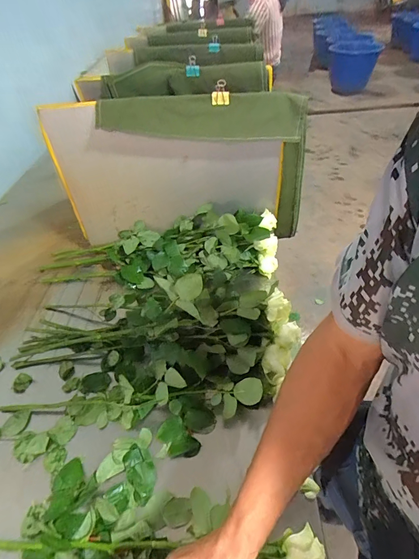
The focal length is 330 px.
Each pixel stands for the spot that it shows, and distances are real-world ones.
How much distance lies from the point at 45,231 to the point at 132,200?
1.379 ft

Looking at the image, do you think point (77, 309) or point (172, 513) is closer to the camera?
point (172, 513)

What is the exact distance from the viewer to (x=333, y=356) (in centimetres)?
36.4

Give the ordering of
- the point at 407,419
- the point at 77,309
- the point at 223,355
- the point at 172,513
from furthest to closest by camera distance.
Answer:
the point at 77,309, the point at 223,355, the point at 172,513, the point at 407,419

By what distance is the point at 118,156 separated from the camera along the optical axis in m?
0.712

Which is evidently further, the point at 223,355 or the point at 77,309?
the point at 77,309

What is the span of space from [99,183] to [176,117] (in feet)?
0.845

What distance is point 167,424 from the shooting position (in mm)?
569

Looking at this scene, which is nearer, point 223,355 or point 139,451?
point 139,451

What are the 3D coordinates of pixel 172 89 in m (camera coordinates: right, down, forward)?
(-0.092, -0.480, 0.826)

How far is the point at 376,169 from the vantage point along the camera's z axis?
7.747 feet

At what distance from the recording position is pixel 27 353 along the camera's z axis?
2.286ft

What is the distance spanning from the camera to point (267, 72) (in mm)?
777

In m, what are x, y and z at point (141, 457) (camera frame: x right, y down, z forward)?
(-0.112, 0.291, 0.536)

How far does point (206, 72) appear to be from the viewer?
31.08 inches

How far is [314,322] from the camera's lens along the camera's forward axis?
1.597 m

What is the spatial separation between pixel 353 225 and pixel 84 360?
71.14 inches

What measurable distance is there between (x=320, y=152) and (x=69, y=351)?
7.706 feet

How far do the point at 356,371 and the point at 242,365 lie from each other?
26.6cm

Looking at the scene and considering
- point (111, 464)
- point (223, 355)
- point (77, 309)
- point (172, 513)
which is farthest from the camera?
point (77, 309)

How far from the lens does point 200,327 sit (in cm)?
64.0

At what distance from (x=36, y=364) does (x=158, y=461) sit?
33.9cm

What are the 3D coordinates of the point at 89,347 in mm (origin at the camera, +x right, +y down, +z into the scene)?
(-256, 146, 700)
